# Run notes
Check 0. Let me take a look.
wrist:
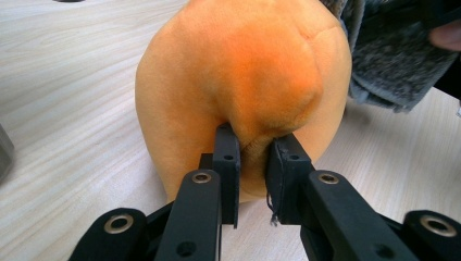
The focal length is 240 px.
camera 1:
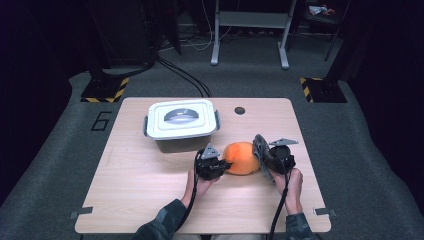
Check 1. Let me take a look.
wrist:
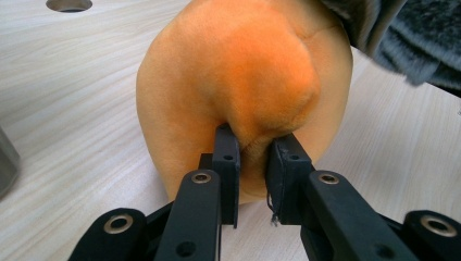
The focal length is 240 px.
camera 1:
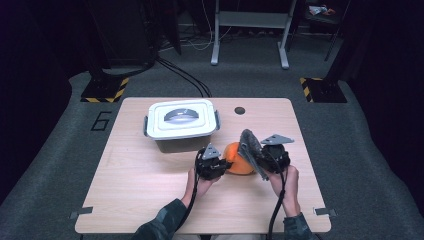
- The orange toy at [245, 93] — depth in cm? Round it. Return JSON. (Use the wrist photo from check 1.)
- {"estimate_cm": 9}
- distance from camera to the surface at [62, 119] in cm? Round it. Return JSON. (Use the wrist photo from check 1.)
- {"estimate_cm": 18}
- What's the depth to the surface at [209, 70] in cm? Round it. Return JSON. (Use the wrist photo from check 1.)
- {"estimate_cm": 9}
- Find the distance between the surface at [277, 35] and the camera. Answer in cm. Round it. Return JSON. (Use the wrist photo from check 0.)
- {"estimate_cm": 10}
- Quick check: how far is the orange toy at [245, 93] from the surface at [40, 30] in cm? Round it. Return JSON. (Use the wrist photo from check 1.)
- {"estimate_cm": 28}
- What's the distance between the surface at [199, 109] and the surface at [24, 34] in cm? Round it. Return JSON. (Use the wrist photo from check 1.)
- {"estimate_cm": 26}
